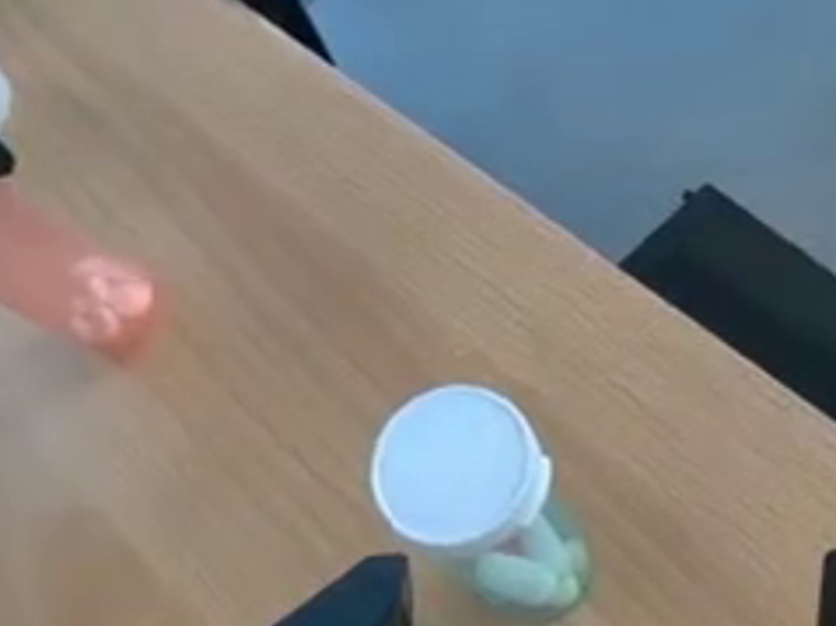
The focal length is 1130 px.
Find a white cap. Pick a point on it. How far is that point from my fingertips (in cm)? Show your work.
Where the fingertips would meet: pixel (637, 595), depth ≈ 10.9 cm
White cap: pixel (459, 466), depth ≈ 17.6 cm
Forward = object depth - fingertip depth = 17.6 - 10.9 = 6.7 cm
Right of the fingertips ≈ -2.1 cm
Down from the fingertips ≈ -0.9 cm
Distance = √(forward² + right² + down²) = √(6.7² + (-2.1)² + (-0.9)²) = 7.1 cm
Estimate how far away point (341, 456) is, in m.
0.249
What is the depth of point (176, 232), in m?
0.286
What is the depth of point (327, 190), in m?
0.280
